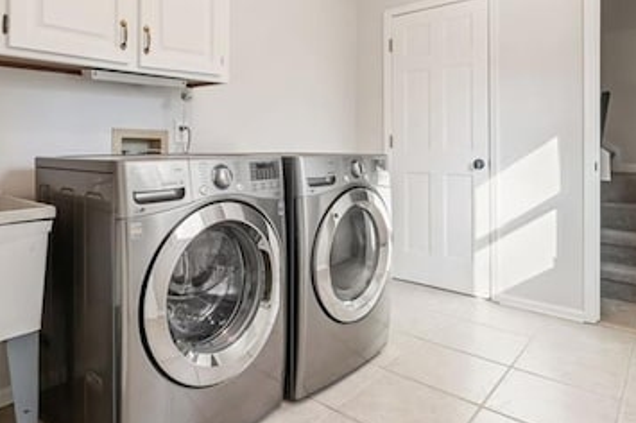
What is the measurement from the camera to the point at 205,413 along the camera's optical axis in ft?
4.81

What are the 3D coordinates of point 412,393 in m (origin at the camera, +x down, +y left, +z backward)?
(0.74, -0.38, -1.97)

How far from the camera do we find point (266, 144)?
2.79 m

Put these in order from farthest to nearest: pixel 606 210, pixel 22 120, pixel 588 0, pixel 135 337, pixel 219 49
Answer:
1. pixel 606 210
2. pixel 588 0
3. pixel 219 49
4. pixel 22 120
5. pixel 135 337

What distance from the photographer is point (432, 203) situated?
10.6ft

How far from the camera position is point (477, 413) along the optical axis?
1.85 meters

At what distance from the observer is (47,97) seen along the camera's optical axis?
169cm

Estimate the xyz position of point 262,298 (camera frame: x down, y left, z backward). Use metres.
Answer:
(0.30, 0.22, -1.61)

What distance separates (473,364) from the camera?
2.23 m

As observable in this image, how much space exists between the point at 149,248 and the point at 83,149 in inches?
37.4

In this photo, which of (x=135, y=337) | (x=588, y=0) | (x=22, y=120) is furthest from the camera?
(x=588, y=0)

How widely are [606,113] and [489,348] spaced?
3.40 m

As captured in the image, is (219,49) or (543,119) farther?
(543,119)

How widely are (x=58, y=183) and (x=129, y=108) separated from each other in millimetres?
712

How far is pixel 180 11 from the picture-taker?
5.77 ft

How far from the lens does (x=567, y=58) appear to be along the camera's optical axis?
2601 millimetres

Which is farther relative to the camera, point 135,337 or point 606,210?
point 606,210

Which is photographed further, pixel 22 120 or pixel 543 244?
pixel 543 244

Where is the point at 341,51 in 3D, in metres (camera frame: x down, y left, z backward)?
(-1.32, -0.17, -3.33)

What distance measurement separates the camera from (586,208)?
104 inches

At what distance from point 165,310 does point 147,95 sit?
125 cm

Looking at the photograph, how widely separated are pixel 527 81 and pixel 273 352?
230 cm

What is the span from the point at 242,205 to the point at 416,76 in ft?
7.34
